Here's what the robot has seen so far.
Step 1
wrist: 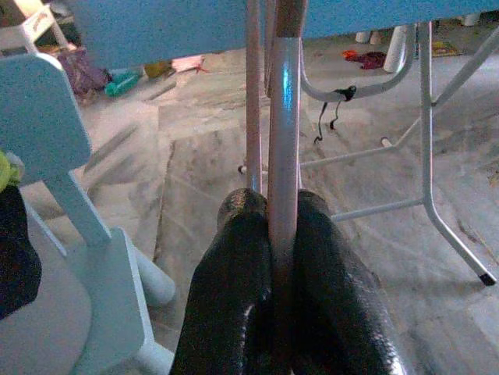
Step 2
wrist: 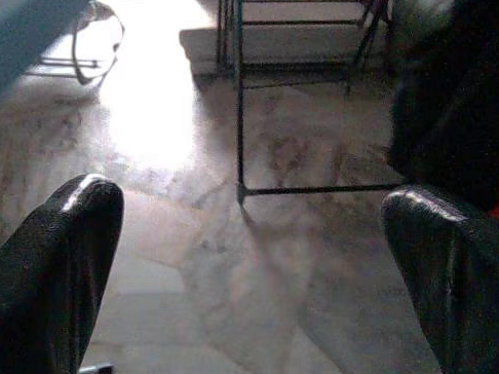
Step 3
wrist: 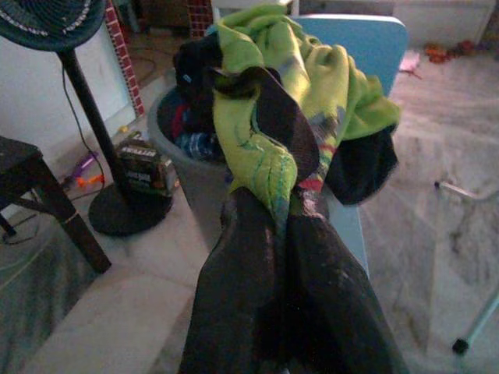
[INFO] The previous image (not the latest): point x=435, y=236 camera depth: 0.08 meters.
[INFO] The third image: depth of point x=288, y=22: 0.36 meters.
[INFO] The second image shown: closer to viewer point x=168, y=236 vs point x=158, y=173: Point x=168, y=236.
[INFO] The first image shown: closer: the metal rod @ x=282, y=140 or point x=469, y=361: The metal rod @ x=282, y=140.
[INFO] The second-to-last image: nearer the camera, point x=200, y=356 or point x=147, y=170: Point x=200, y=356.
